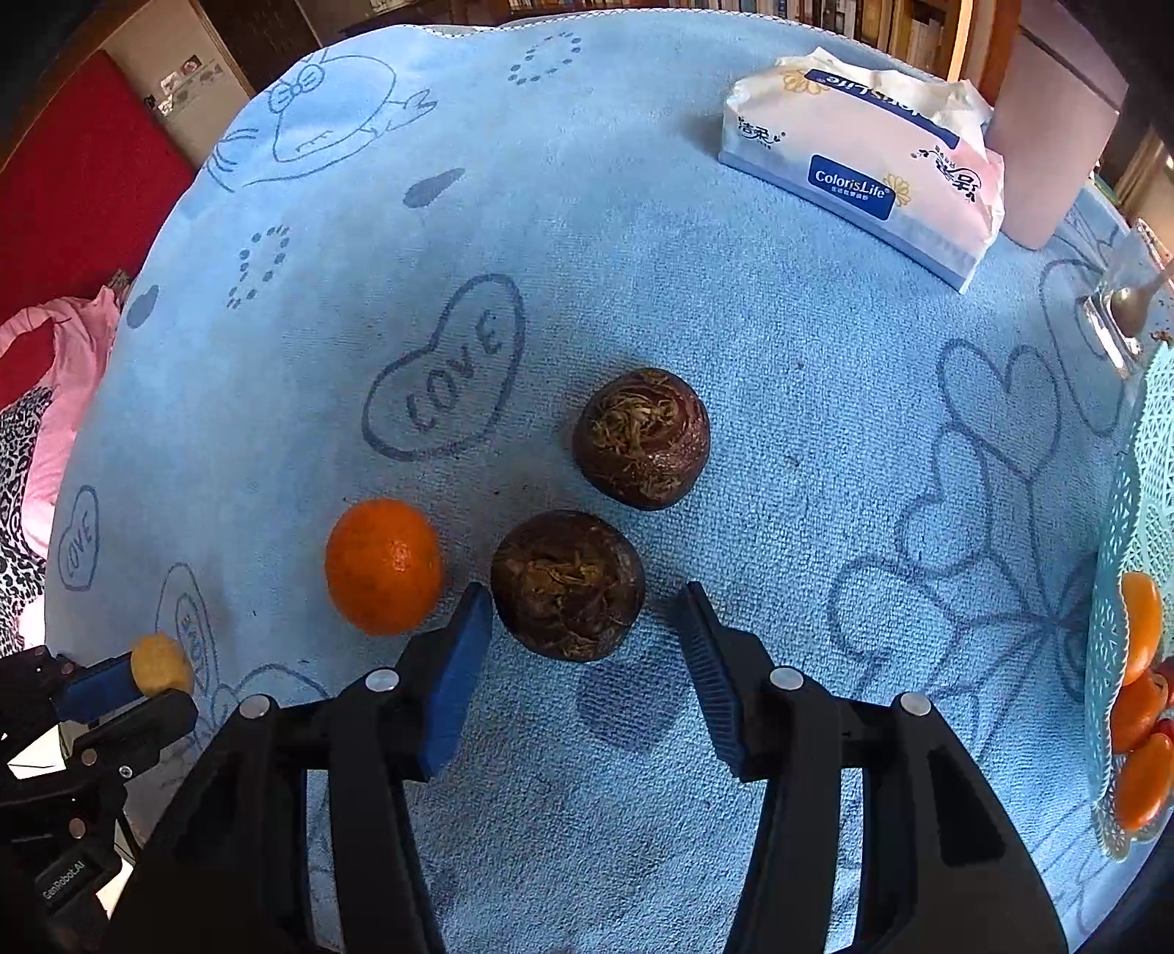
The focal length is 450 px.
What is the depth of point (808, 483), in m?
0.124
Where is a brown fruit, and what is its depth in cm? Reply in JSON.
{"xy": [642, 432], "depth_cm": 11.8}
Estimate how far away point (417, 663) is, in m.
0.084
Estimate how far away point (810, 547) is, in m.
0.119
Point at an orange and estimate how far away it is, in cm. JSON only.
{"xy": [381, 568], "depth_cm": 11.0}
